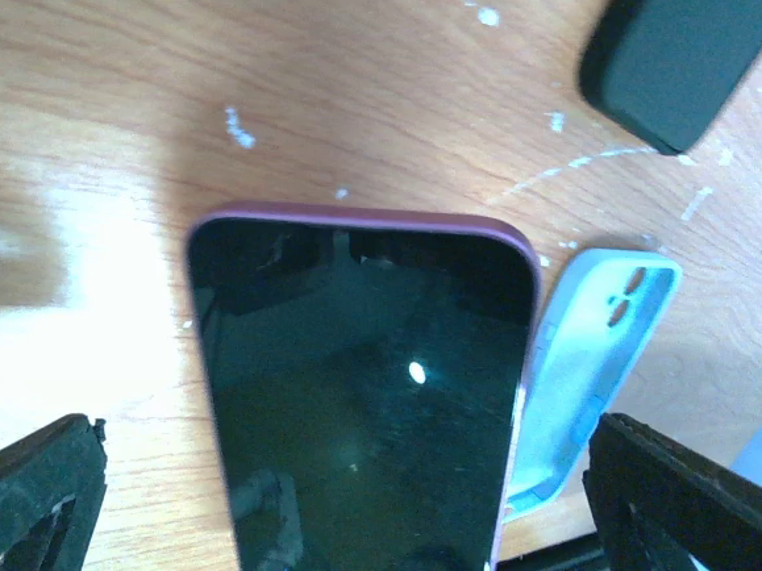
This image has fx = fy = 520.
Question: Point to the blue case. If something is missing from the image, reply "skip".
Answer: (591, 361)

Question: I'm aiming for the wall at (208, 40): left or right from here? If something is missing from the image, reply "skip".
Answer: skip

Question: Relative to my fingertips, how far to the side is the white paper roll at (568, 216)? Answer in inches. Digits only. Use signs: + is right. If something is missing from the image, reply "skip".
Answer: skip

